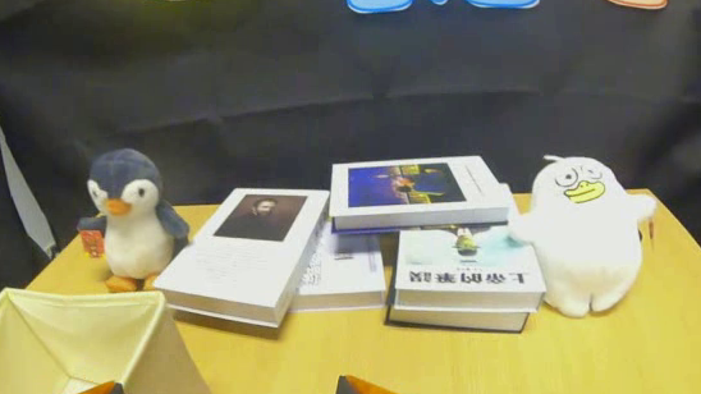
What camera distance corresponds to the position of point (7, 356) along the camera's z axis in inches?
10.61

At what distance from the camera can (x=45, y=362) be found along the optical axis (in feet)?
1.048

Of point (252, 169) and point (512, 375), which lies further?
point (252, 169)

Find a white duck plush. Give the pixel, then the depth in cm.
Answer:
(587,234), 42.4 cm

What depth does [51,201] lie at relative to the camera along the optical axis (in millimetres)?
907

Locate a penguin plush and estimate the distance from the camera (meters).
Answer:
(133, 221), 0.506 meters

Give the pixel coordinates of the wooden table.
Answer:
(587,388)

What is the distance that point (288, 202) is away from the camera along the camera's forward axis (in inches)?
25.21

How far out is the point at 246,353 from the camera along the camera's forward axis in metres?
0.434

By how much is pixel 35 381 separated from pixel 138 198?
29.2 cm

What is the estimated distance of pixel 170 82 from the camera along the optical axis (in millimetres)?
757

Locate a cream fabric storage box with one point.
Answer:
[63,375]

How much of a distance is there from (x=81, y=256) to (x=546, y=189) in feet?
2.453

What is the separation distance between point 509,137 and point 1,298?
33.76 inches

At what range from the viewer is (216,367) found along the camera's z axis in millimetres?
414

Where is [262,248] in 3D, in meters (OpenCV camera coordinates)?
(-0.110, 0.076, 0.522)

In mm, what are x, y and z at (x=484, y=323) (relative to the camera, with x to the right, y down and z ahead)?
(161, 157, 446)

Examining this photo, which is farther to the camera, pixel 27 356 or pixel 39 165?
pixel 39 165

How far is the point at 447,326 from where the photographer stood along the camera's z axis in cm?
46.4

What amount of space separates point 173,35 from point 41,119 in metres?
0.424

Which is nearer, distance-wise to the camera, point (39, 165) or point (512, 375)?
point (512, 375)
